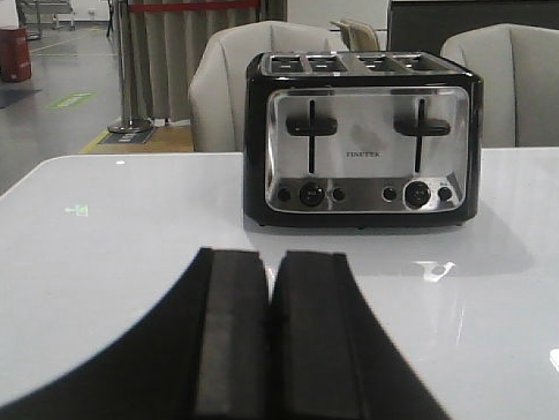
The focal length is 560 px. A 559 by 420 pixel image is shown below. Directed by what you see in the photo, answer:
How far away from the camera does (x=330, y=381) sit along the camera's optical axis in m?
0.079

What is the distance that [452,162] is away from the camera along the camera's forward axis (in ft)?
2.057

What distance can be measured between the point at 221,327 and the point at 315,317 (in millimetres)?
15

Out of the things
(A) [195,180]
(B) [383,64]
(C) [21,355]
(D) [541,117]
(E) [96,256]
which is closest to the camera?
(C) [21,355]

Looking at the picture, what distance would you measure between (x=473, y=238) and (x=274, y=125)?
10.05 inches

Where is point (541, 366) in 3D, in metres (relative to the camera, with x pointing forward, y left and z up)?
(0.433, -0.192, -0.114)

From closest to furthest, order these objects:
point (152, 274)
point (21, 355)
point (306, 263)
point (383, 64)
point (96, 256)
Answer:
point (306, 263) < point (21, 355) < point (152, 274) < point (96, 256) < point (383, 64)

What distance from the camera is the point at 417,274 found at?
562mm

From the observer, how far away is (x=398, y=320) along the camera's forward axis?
48.8 cm

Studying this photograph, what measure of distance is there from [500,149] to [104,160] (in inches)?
26.11

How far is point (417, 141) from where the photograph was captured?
61.8cm

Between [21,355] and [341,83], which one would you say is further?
[341,83]

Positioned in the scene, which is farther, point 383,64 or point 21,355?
point 383,64

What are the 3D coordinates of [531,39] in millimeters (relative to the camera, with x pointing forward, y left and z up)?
(1457, -656, 442)

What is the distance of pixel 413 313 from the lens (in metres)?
0.499

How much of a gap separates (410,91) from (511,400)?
32.5 centimetres

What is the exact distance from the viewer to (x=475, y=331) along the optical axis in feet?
1.553

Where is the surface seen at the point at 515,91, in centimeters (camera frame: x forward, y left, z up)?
(147.4, -61.8, 31.0)

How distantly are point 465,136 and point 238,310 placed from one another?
1.860 feet

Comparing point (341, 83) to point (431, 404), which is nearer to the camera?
point (431, 404)

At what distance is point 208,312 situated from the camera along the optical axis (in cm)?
9.5

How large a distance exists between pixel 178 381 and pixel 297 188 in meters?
0.559

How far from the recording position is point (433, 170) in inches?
24.88
